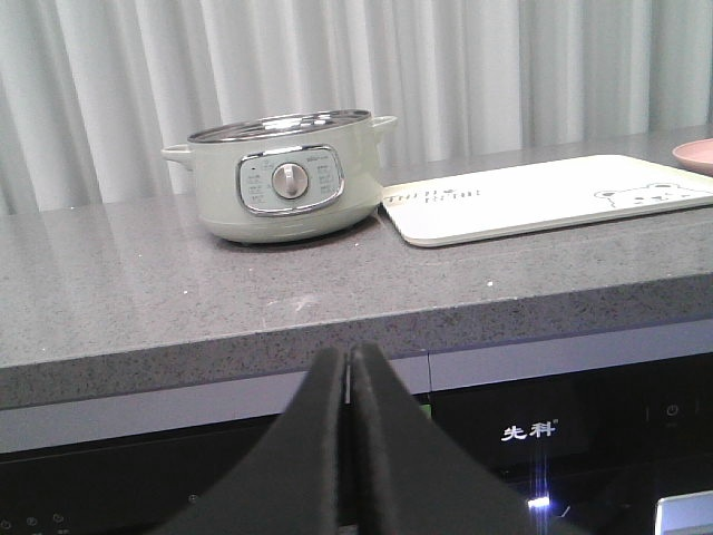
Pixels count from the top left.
3D dist the spot at pixel (284,463) to the spot at pixel (634,130) (inches) = 45.8
estimated depth of the spot at pixel (166,494) (inches) = 20.0
distance the spot at pixel (165,54) to the spot at pixel (107,186) (inches) = 10.7
depth difference (the spot at pixel (634,130) farther than the spot at pixel (284,463)) (inches) = 38.9
distance from the spot at pixel (359,431) to the spot at pixel (419,77) (inches) = 39.5
the spot at pixel (359,431) distance from lens (inches) = 3.9
camera-to-spot at pixel (419,77) distance (inches) = 40.6
the spot at pixel (107,186) distance from viewpoint (inches) = 41.8
